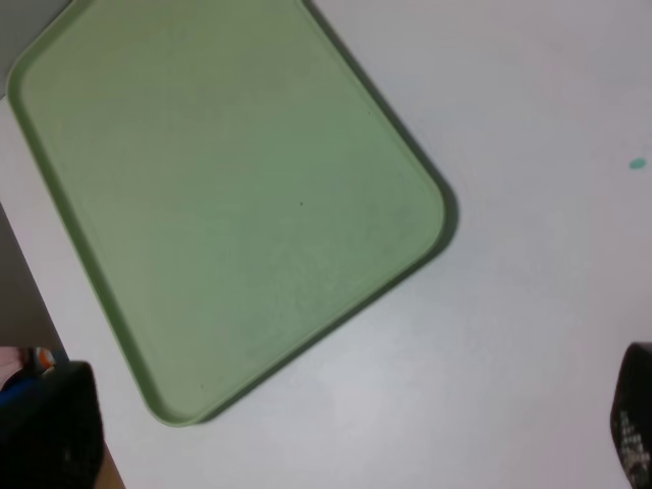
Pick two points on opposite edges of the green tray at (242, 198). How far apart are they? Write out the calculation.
True size ≈ 27.0 cm
Edges: (79, 253), (351, 63)
Size in the image = √((351 − 79)² + (253 − 63)²) = 332 px
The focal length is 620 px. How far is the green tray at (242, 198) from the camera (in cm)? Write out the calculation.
Depth = focal length × true size / size in the image = 620 × 27.0 / 332 = 50.4 cm
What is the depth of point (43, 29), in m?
0.553
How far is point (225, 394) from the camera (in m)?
0.443
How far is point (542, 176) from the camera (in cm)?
38.5
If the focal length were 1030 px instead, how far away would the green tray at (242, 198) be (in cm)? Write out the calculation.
Depth = focal length × true size / size in the image = 1030 × 27.0 / 332 = 83.8 cm
